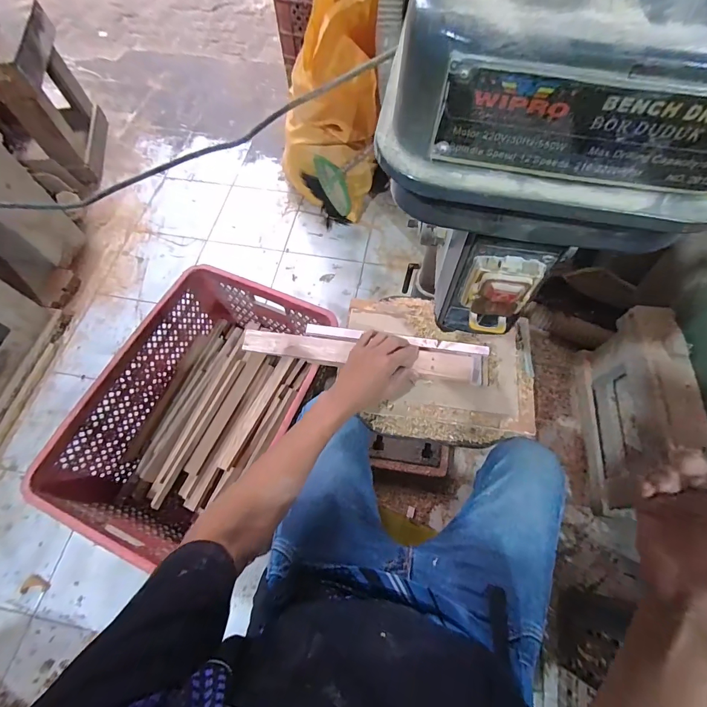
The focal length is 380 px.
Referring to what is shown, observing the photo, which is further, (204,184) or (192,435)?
(204,184)

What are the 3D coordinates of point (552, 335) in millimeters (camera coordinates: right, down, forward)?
(628, -56, 1187)

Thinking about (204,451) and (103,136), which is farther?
(103,136)

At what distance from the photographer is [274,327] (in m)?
1.041

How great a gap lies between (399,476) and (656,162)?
93.6 centimetres

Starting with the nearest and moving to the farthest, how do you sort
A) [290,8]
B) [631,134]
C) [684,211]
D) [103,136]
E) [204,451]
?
[631,134], [684,211], [204,451], [290,8], [103,136]

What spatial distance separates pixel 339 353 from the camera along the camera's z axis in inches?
24.33

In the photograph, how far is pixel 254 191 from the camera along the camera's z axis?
1520 millimetres

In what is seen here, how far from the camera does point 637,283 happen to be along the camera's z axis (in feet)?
3.641

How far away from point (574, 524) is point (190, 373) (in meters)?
1.075

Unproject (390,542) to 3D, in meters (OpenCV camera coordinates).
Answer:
(0.053, 0.275, 0.546)

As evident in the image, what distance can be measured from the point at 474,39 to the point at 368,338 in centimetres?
45.2

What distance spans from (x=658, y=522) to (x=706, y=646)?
0.094m

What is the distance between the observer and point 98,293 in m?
1.289

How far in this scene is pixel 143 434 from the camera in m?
0.961

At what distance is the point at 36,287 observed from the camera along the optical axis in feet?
4.062

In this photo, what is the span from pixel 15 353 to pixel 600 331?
1729 millimetres

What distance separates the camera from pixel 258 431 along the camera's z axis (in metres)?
0.908

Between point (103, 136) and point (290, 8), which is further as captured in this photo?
point (103, 136)

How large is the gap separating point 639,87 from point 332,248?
1.260 meters

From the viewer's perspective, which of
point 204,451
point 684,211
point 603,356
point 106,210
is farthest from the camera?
point 106,210

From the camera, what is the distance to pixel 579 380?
3.463ft

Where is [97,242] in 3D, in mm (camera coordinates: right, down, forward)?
(-933, -404, 1367)
